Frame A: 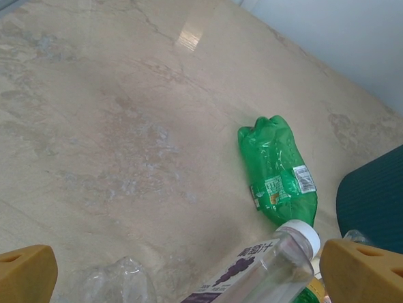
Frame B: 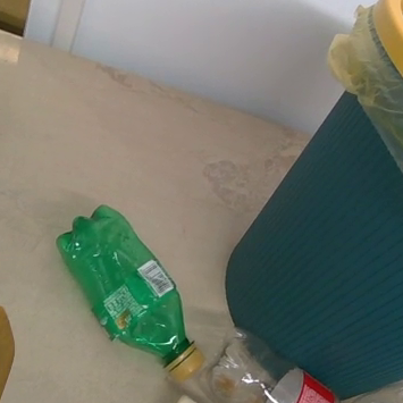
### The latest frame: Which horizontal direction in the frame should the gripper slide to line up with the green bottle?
Left.

